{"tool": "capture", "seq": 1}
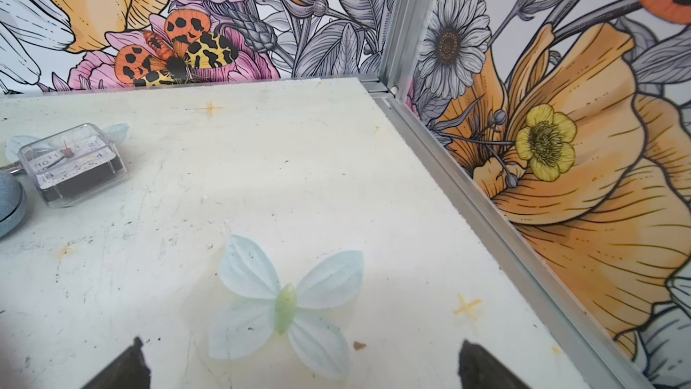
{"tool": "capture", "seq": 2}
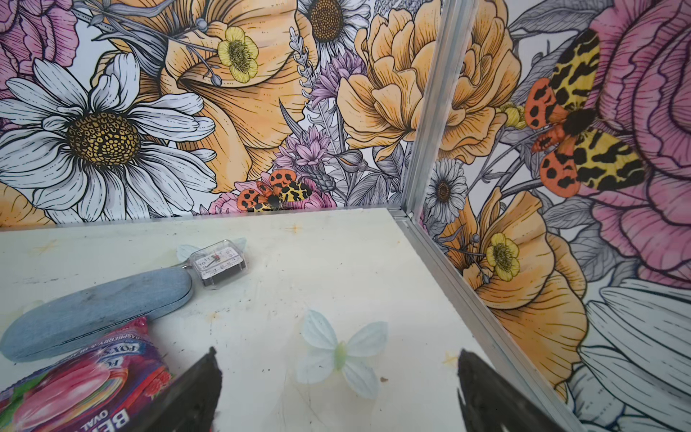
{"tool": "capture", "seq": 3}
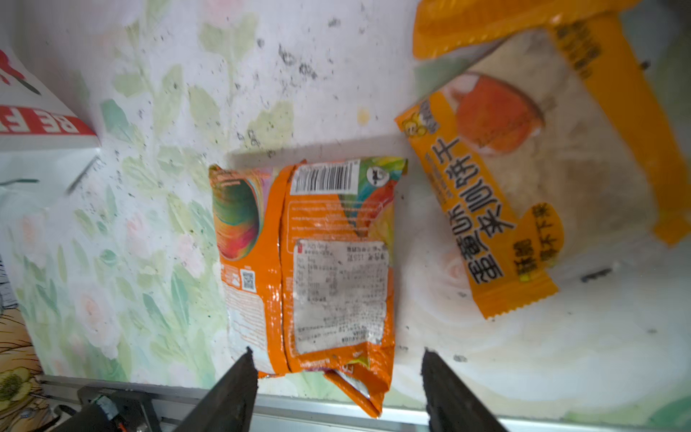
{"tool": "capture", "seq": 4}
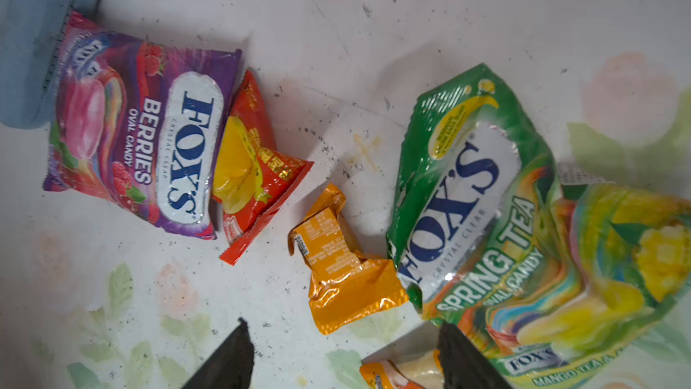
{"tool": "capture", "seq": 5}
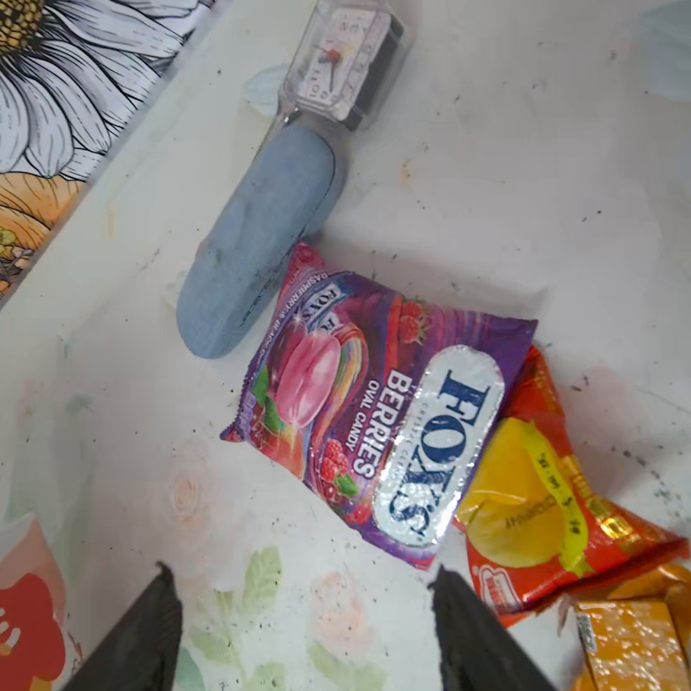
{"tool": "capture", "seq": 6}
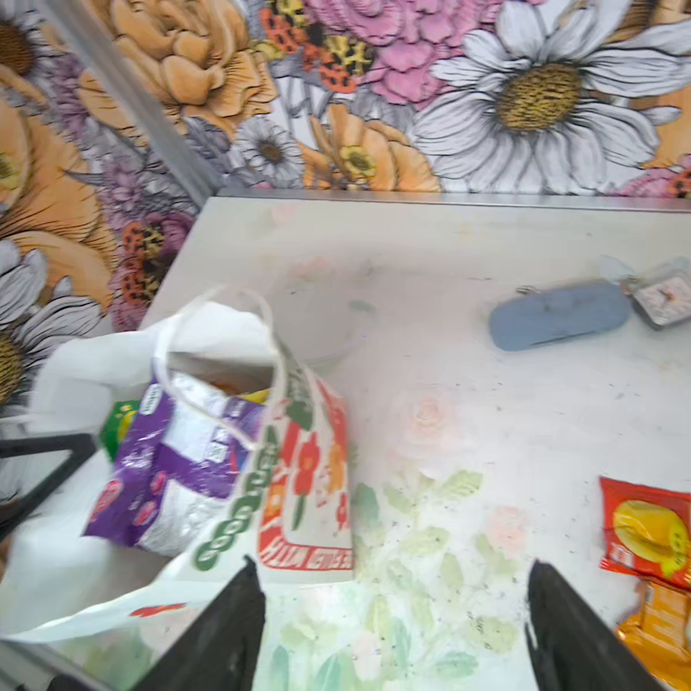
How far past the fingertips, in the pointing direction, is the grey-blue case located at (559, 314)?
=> around 14.6 inches
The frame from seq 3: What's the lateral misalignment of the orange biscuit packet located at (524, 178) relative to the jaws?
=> right 3.0 inches
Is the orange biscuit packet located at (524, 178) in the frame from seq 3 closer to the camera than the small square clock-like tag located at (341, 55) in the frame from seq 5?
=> yes
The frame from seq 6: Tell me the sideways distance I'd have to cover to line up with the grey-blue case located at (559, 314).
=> right 7.9 inches
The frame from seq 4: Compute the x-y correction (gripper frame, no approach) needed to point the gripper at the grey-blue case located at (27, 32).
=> left 8.9 inches, then up 3.6 inches
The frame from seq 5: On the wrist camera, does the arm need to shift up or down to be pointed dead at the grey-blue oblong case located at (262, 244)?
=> up
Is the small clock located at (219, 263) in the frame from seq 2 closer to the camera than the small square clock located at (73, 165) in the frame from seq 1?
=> no
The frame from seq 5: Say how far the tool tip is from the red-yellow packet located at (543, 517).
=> around 5.0 inches
